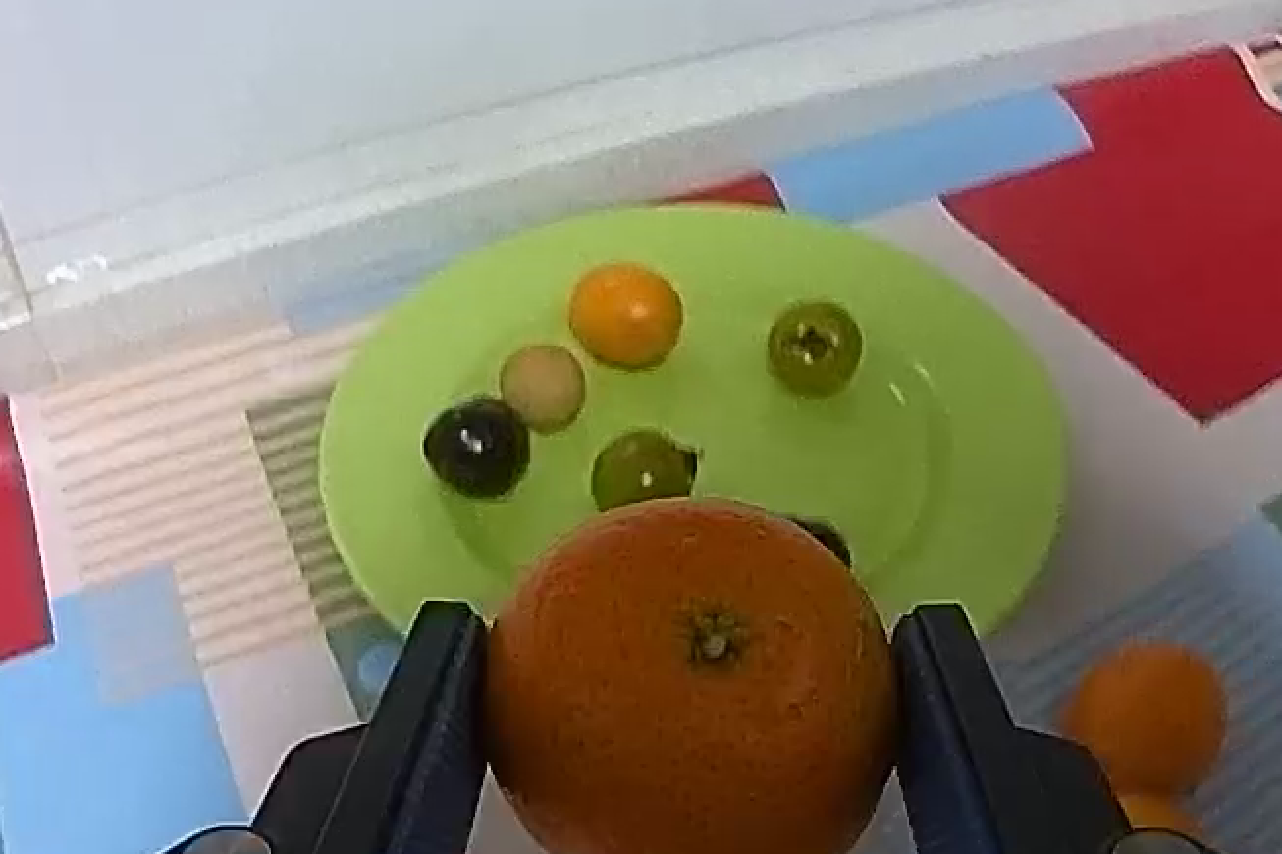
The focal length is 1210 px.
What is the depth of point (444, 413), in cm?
32.6
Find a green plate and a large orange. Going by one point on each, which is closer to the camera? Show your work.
Green plate: pixel (937, 462), depth ≈ 34.1 cm
Large orange: pixel (686, 674), depth ≈ 9.8 cm
Depths: 9.8 < 34.1
Answer: large orange
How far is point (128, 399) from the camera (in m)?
0.35
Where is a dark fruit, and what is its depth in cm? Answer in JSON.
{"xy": [480, 444], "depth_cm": 32.3}
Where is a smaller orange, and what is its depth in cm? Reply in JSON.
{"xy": [621, 301], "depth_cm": 36.9}
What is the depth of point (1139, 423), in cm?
36.7
